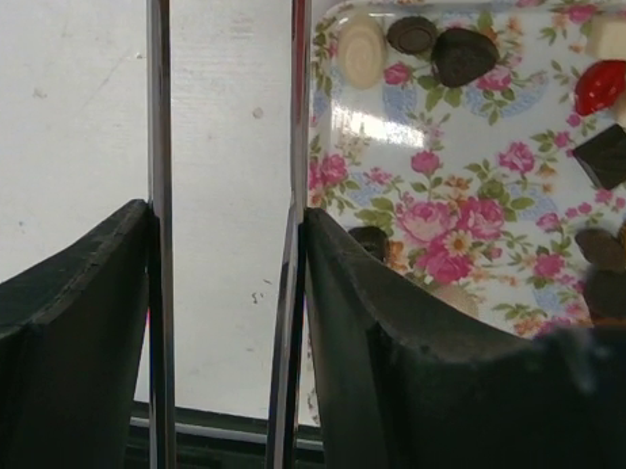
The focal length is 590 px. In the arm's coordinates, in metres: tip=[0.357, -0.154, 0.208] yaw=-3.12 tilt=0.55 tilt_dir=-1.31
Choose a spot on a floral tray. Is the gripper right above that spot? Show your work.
Floral tray: pixel (443, 164)
Going straight down, the gripper lands at: (293, 63)
Error right in the picture: about 0.088 m
Error up in the picture: about -0.055 m
Picture right, in the arm's axes = (cos(yaw), sin(yaw)) = (cos(-3.12), sin(-3.12)) = (-1.000, -0.022)
Picture up, in the arm's axes = (-sin(yaw), cos(yaw)) = (0.022, -1.000)
Move = error right * picture right + error up * picture up = 0.088 * (-1.000, -0.022) + (-0.055) * (0.022, -1.000) = (-0.089, 0.053) m
Goal = tip + move = (0.357, -0.154) + (-0.089, 0.053) = (0.268, -0.101) m
Distance to move = sqrt((-0.089)^2 + 0.053^2) = 0.104 m
Lined up (within 0.02 m)? 0.104 >= 0.02, so no
